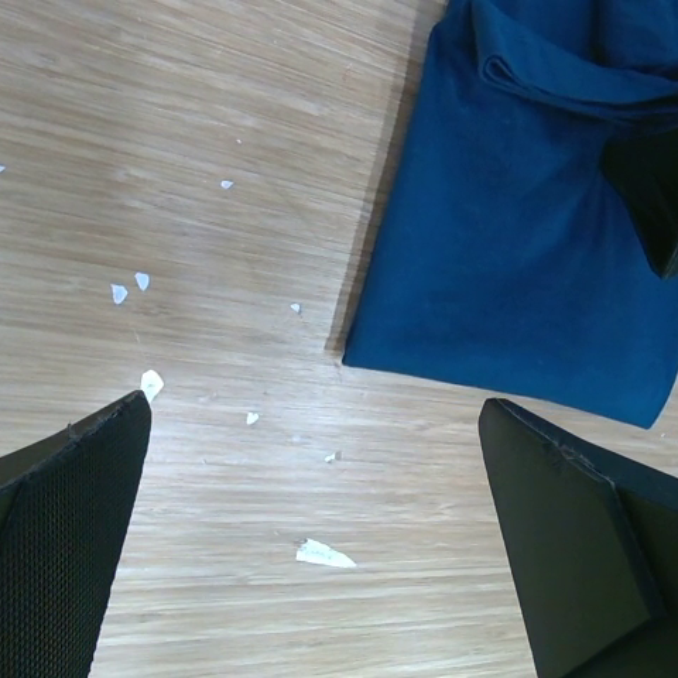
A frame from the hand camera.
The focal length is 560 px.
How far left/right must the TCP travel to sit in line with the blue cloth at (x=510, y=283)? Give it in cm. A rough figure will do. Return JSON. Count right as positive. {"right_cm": 9}
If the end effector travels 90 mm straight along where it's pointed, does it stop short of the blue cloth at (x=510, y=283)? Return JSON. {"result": true}
